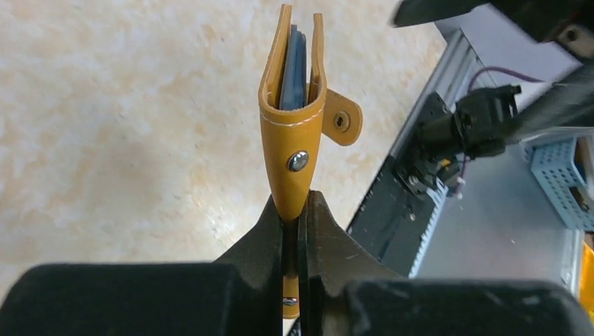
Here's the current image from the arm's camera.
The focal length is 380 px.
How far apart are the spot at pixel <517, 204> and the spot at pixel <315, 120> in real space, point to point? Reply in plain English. In the real scene, the spot at pixel <517, 204> and the spot at pixel <315, 120> are separated by 79.1 centimetres, point to point.
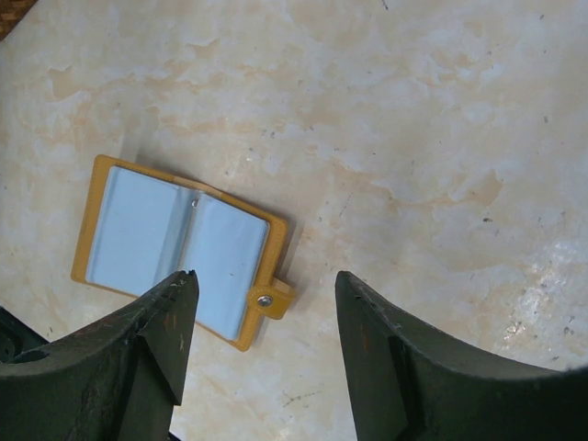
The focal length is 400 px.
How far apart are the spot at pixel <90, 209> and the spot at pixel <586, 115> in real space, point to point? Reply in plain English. In the real scene, the spot at pixel <90, 209> and the spot at pixel <586, 115> are separated by 32.0 centimetres, point to point.
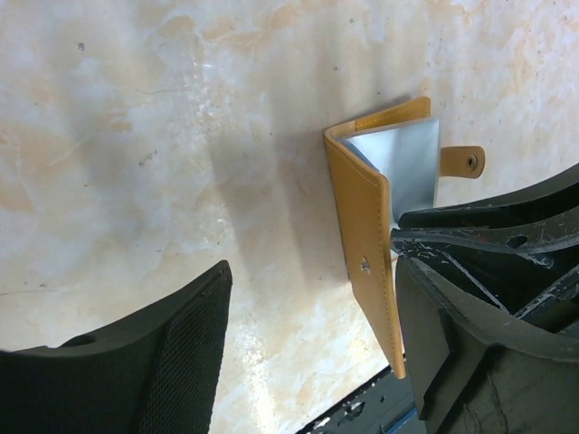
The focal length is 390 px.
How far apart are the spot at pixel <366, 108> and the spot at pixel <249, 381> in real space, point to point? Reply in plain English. In the real scene, the spot at pixel <366, 108> and the spot at pixel <249, 381> are separated by 17.2 centimetres, point to point.
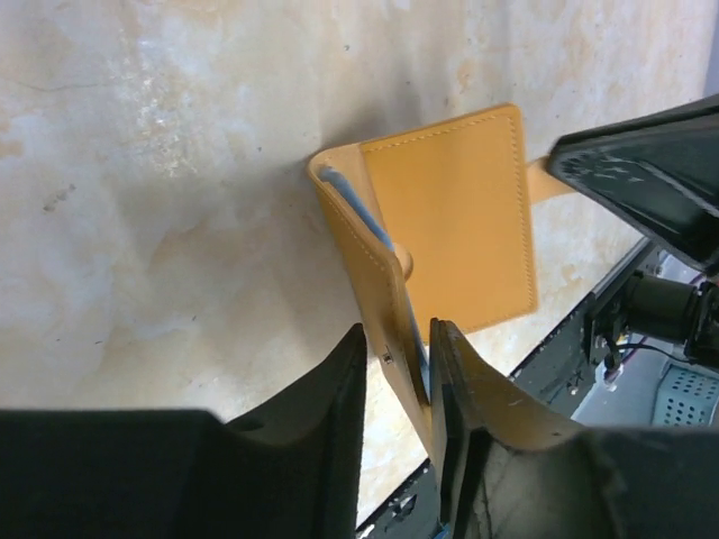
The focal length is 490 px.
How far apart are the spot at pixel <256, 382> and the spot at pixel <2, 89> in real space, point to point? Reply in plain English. In the real scene, the spot at pixel <256, 382> and the spot at pixel <2, 89> are separated by 11.6 centimetres, point to point.
